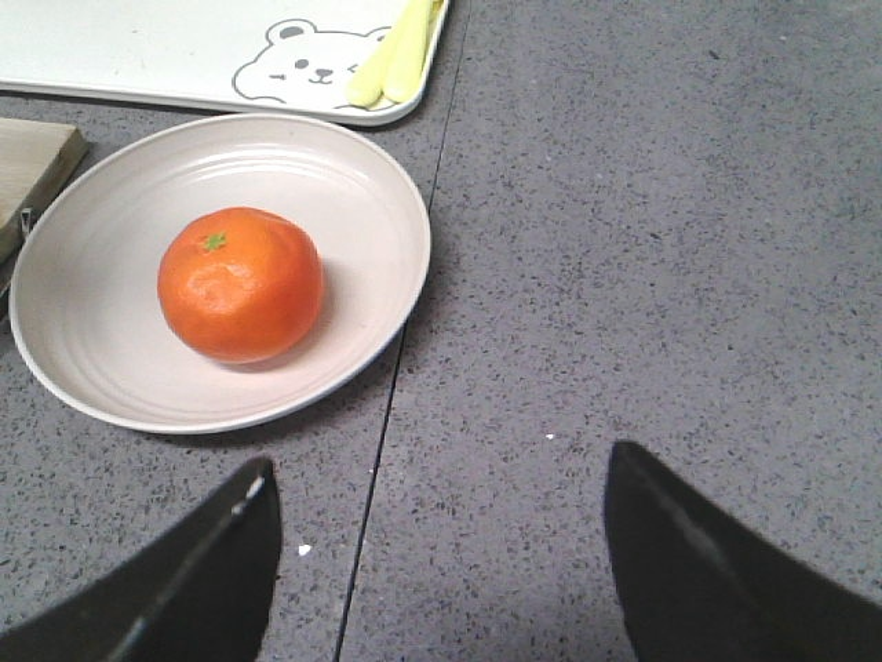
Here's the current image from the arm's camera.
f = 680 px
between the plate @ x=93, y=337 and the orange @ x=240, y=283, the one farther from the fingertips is the plate.
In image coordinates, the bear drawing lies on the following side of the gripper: left.
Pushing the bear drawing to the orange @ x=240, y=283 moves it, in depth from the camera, closer
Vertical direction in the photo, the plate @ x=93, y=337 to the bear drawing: up.
